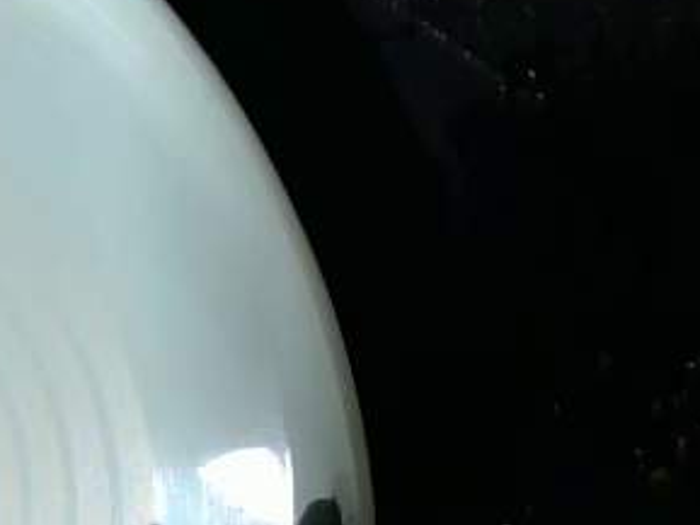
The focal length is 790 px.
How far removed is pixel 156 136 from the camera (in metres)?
0.099

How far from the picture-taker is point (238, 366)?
9.9 cm

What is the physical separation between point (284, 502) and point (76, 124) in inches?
2.18

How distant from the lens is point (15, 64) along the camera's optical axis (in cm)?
10.3

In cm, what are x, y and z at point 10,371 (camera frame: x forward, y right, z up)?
(10.8, -4.7, -1.5)

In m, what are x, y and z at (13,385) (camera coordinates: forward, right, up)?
(0.108, -0.047, -0.017)

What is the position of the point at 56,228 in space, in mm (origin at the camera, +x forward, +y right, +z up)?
(104, -39, 4)

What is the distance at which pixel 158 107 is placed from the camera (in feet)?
0.323

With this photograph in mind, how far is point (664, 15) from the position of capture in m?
0.086

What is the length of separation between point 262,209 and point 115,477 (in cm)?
4.3

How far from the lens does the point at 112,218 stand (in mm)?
102

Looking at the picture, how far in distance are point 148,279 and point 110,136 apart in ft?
0.062

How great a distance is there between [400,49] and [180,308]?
4.2 cm

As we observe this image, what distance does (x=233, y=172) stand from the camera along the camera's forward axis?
0.317 feet

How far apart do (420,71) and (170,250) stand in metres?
0.038

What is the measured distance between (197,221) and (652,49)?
57 millimetres

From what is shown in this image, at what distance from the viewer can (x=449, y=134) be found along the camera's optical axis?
0.305 ft

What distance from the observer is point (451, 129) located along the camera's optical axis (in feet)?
0.305
